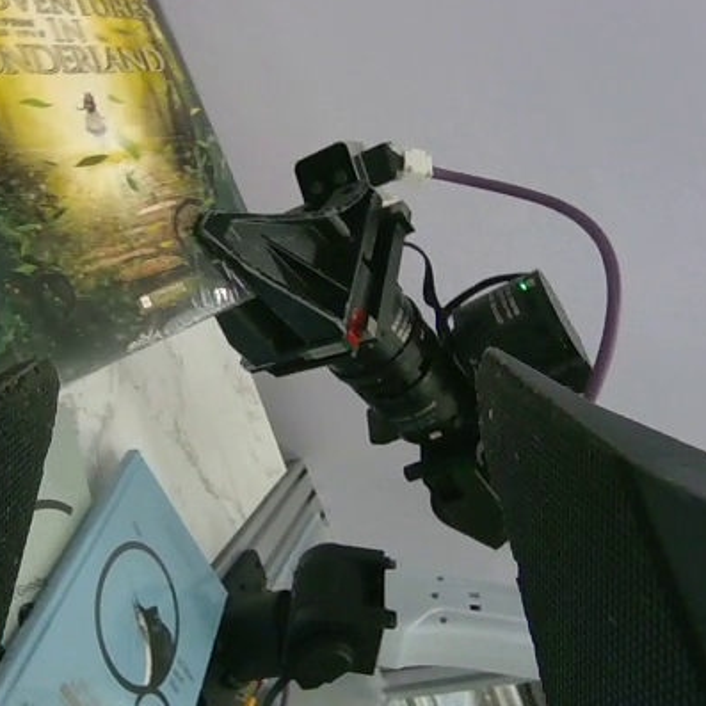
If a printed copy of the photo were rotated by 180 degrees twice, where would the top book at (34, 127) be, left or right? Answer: left
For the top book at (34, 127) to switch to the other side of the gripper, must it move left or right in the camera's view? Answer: right
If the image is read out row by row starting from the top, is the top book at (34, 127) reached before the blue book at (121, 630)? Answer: yes
